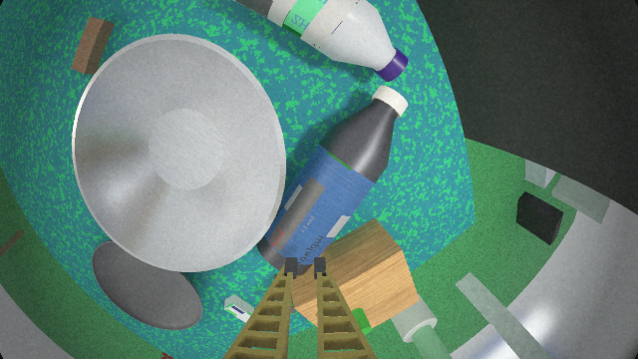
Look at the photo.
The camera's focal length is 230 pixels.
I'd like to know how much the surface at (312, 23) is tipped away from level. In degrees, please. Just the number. 49
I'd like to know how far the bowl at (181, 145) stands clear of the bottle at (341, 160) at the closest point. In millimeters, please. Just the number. 18
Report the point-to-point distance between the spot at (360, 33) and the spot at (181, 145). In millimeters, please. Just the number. 176
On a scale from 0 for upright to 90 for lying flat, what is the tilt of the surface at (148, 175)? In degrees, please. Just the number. 44
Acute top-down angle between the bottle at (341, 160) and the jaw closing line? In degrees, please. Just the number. 54
